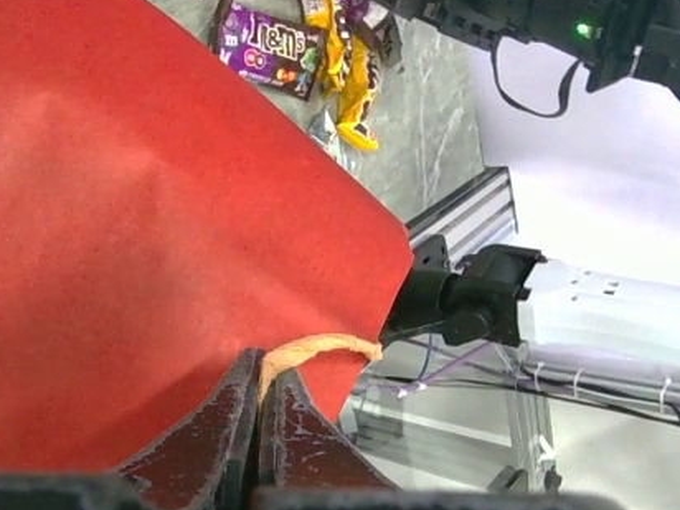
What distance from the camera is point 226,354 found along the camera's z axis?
0.175 m

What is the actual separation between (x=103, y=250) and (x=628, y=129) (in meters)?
0.724

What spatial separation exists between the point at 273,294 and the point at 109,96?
2.96 inches

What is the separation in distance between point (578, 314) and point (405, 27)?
0.343 m

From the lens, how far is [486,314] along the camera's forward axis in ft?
1.831

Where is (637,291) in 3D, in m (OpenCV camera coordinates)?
(0.226, 0.028, 0.506)

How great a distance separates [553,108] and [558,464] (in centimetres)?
52.0

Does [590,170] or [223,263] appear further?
[590,170]

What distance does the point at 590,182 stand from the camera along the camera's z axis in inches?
32.25

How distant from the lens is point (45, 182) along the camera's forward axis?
17.4cm

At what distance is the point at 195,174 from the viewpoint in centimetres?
18.9

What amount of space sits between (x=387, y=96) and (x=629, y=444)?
1.913 feet

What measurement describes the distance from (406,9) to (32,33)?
1.064 ft

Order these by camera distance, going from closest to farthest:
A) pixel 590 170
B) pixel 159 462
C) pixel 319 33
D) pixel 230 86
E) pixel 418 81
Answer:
pixel 159 462, pixel 230 86, pixel 319 33, pixel 418 81, pixel 590 170

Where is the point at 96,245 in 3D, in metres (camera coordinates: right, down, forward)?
(-0.068, -0.003, 0.175)

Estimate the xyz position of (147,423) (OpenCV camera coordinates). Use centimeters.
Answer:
(-5.0, 4.3, 16.1)

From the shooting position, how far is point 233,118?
206 millimetres

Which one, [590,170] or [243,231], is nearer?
[243,231]

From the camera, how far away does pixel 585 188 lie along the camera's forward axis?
0.826 metres

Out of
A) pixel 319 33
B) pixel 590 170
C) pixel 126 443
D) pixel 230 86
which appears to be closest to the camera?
pixel 126 443

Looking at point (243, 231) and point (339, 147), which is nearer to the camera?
point (243, 231)

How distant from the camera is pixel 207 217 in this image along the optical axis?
18.5cm

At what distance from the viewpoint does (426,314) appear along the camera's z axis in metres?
0.587
